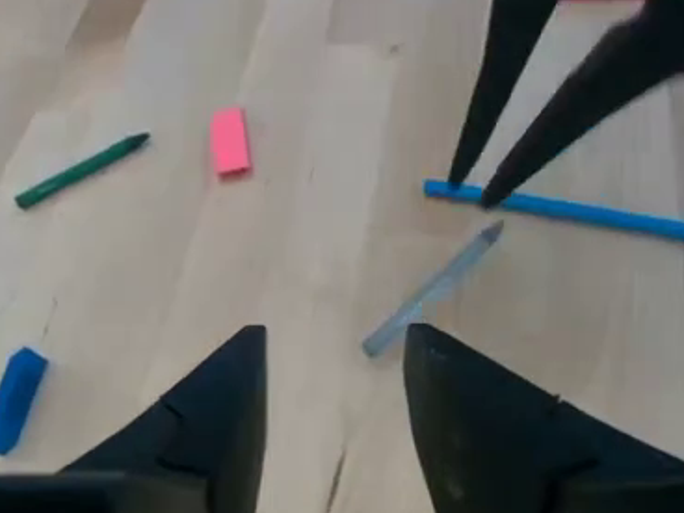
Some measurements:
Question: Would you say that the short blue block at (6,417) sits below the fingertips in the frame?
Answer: yes

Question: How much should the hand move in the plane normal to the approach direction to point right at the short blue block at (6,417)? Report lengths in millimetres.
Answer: 139 millimetres left and 113 millimetres down

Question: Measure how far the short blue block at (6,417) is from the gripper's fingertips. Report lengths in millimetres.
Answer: 229 millimetres

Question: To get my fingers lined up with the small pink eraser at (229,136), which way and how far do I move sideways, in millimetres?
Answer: 40 millimetres left

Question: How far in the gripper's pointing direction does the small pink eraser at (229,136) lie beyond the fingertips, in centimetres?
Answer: 25.5 centimetres

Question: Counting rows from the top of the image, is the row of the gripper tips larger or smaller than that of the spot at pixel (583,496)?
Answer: smaller

